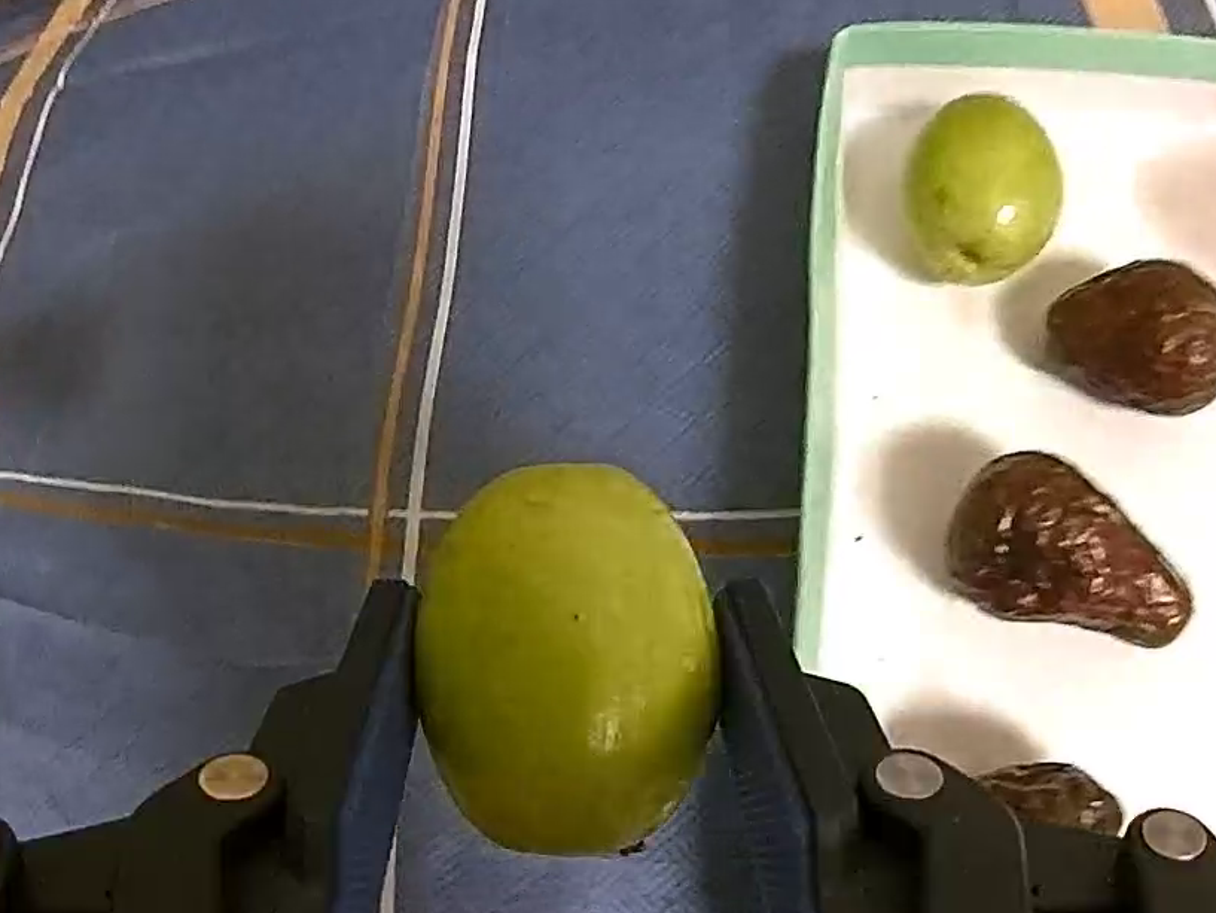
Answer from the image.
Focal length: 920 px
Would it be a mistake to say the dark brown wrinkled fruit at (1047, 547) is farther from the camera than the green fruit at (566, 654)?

no

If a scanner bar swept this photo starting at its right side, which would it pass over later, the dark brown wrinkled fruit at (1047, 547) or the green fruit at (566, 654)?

the green fruit

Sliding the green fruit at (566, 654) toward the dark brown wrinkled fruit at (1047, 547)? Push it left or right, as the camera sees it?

right

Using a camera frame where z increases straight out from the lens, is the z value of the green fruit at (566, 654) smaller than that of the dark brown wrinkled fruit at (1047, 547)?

yes

